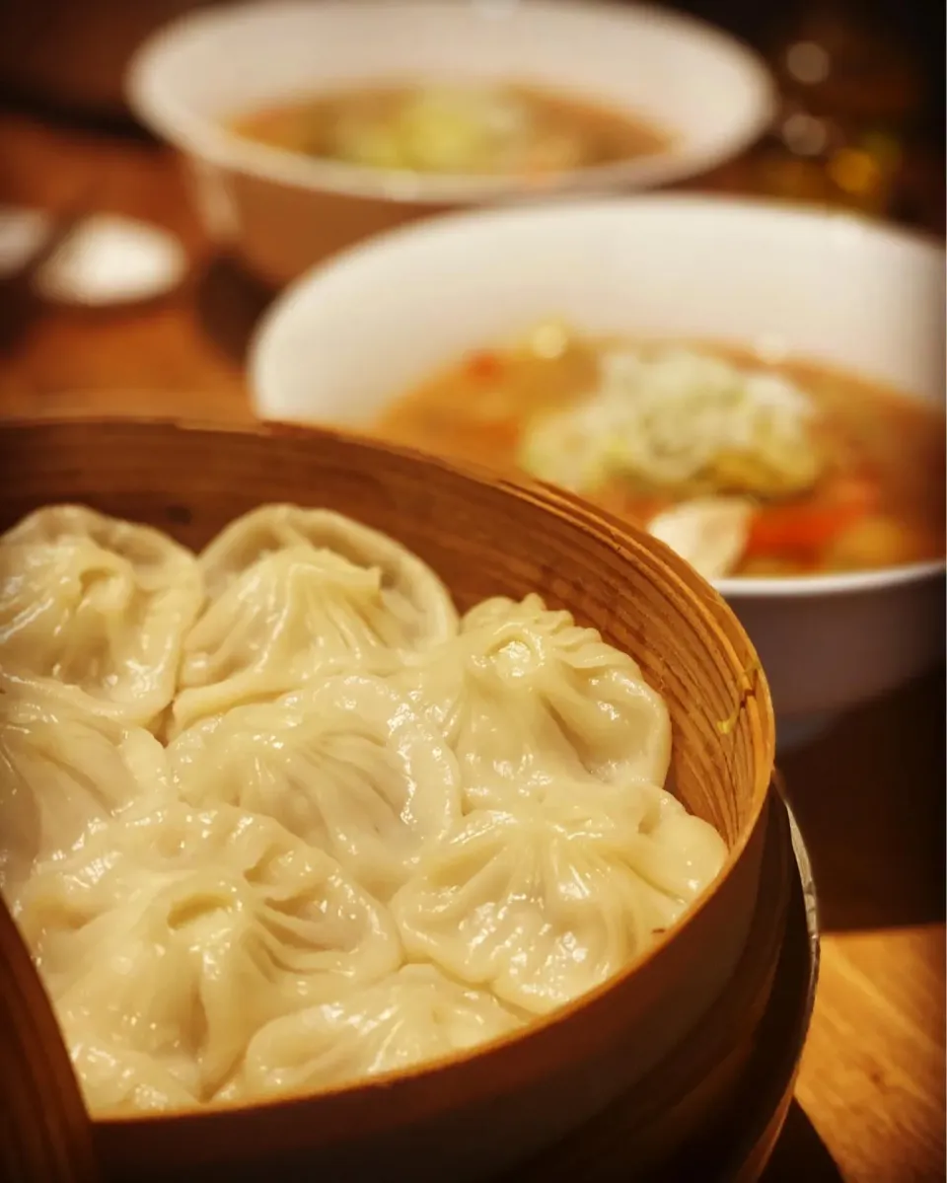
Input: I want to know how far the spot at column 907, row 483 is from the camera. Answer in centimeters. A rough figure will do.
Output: 46 cm.
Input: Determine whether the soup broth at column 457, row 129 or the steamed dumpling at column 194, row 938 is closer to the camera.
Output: I'd say the steamed dumpling.
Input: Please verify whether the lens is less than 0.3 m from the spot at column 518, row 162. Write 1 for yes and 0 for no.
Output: 0
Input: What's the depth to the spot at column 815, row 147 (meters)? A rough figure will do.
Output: Close to 0.59 m.
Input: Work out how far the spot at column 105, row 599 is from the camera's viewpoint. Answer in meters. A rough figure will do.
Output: 0.33 m, roughly.
